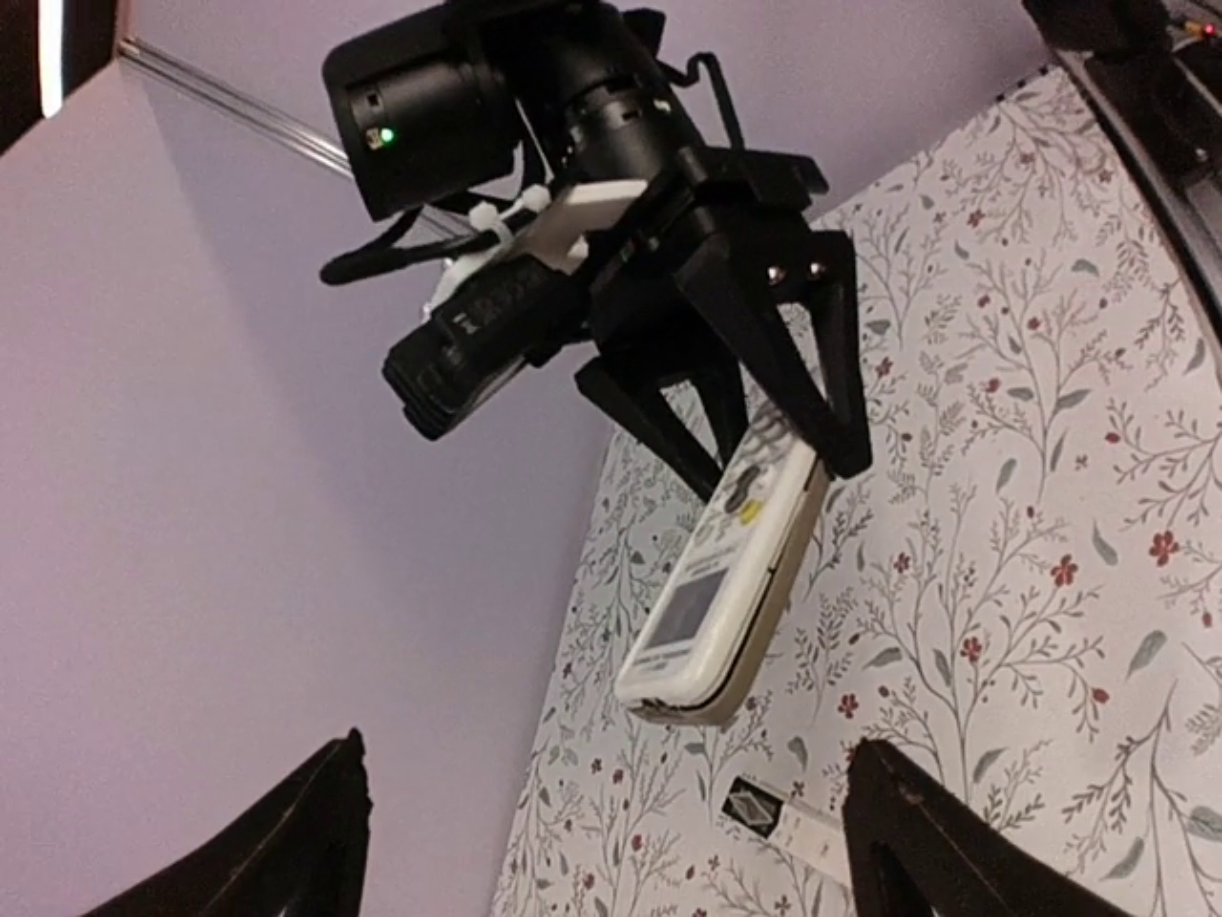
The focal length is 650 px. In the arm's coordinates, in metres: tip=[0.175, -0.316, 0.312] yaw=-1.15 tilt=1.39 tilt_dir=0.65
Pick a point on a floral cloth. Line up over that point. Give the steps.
Floral cloth: pixel (1003, 612)
Where the gripper would land: (1086, 840)
Error right in the image ~ -0.002 m
Error up in the image ~ 0.147 m
Image right, in the arm's axes = (cos(yaw), sin(yaw)) = (cos(-1.15), sin(-1.15)) = (0.408, -0.913)
Image up, in the arm's axes = (-sin(yaw), cos(yaw)) = (0.913, 0.408)
Move = error right * image right + error up * image up = -0.002 * (0.408, -0.913) + 0.147 * (0.913, 0.408) = (0.133, 0.062) m
Target = tip + move = (0.175, -0.316) + (0.133, 0.062) = (0.308, -0.254) m
Distance to move = sqrt(0.133**2 + 0.062**2) = 0.147 m
Lined up already (within 0.02 m)? 0.147 >= 0.02, so no
